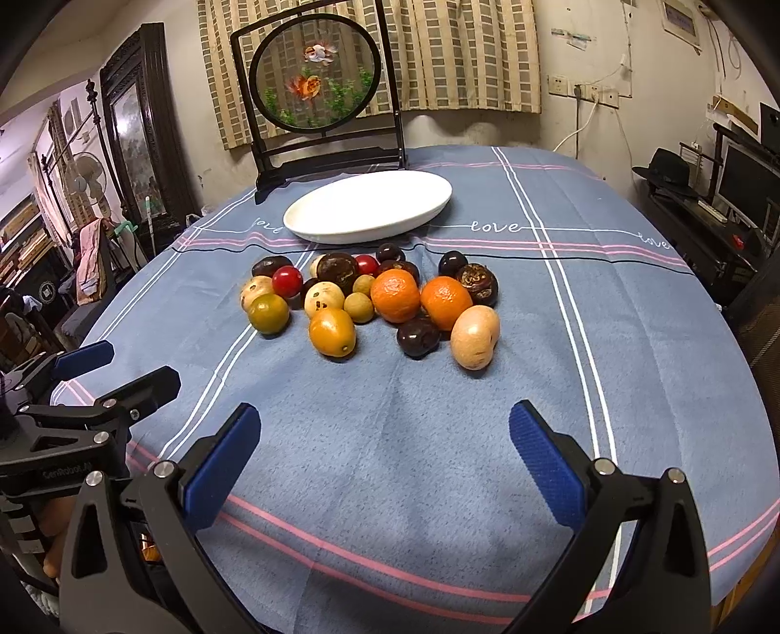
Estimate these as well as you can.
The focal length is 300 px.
### What does the tan egg-shaped fruit @ (474,337) measure lengthwise?
[A] 46 millimetres [B] 135 millimetres [C] 79 millimetres
A

### quick check: the orange-yellow fruit @ (332,332) or the tan egg-shaped fruit @ (474,337) closer to cam?
[A] the orange-yellow fruit [B] the tan egg-shaped fruit
B

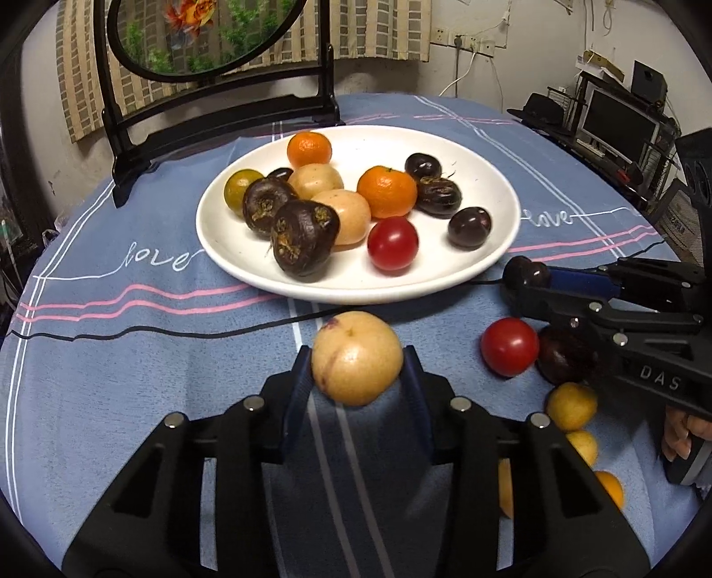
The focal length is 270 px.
### quick check: the white plate or the dark fruit @ (562,359) closer to cam?
[A] the white plate [B] the dark fruit
B

